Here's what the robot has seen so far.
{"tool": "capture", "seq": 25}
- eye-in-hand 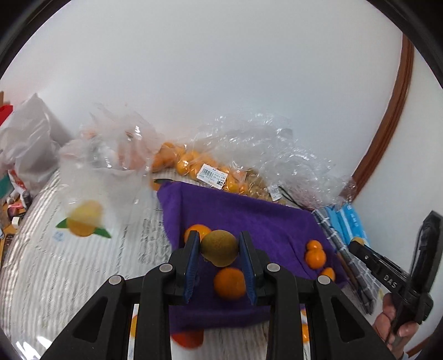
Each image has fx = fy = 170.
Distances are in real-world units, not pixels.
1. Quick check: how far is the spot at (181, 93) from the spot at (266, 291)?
0.395 meters
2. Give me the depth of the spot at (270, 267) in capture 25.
0.077 meters
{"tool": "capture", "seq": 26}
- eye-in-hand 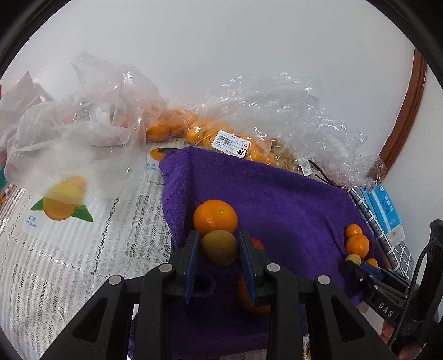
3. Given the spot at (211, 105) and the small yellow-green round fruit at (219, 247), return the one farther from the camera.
the spot at (211, 105)
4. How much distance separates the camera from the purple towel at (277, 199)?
0.239 meters
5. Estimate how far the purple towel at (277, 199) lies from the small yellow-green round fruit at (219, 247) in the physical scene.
0.153 meters
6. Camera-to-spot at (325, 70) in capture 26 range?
0.272 meters
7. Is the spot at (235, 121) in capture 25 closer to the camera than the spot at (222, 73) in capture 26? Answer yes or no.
no
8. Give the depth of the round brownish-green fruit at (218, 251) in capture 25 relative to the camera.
0.115 meters
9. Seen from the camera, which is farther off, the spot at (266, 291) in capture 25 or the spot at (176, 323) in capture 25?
the spot at (176, 323) in capture 25
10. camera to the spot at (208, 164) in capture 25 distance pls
0.366 meters
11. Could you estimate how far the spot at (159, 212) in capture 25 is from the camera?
0.257 meters
